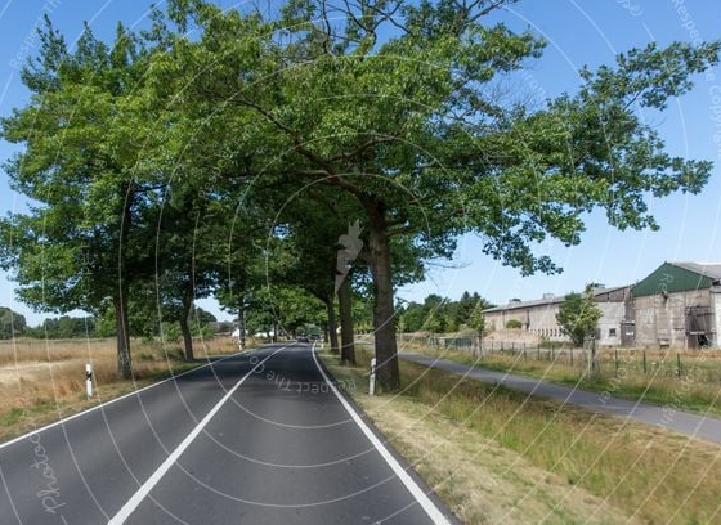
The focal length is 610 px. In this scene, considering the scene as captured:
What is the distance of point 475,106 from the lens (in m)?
17.1

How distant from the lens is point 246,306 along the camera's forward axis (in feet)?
136

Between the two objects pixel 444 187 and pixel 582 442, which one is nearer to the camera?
pixel 582 442

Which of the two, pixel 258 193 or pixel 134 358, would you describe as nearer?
pixel 258 193

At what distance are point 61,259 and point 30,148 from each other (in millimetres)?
5166

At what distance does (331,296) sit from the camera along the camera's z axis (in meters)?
44.9

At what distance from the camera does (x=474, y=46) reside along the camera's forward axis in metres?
15.6

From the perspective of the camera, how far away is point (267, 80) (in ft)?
52.5

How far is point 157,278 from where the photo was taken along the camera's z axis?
26.4 metres

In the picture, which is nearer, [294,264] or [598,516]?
[598,516]

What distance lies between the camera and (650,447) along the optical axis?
32.6 ft

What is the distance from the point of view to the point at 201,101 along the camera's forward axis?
15903 millimetres

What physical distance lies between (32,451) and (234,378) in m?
14.4

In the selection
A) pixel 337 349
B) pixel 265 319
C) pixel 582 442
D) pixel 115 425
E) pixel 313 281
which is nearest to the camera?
pixel 582 442

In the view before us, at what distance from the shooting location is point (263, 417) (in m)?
12.9

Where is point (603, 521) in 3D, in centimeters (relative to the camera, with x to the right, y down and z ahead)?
(228, 244, 570)

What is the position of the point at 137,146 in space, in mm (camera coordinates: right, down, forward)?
(-7045, -3660, 19336)

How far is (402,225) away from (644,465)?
39.7 ft

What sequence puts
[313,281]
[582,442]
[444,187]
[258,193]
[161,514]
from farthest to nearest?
[313,281] → [258,193] → [444,187] → [582,442] → [161,514]

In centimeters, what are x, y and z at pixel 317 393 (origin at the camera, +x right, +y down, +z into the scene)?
(-133, 400, 1852)

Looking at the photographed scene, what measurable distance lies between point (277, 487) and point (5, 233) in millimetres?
22113

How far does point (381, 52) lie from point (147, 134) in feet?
23.7

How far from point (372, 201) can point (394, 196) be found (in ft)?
4.47
